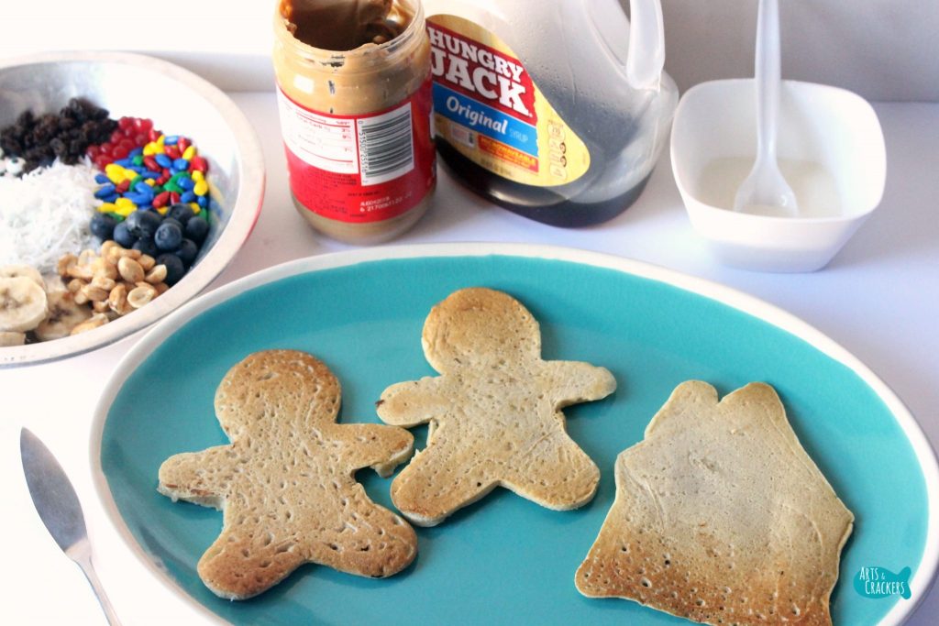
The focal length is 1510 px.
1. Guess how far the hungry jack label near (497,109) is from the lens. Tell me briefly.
Somewhere near 82.8 centimetres.
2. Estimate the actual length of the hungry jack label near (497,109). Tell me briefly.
11.5 centimetres, roughly.
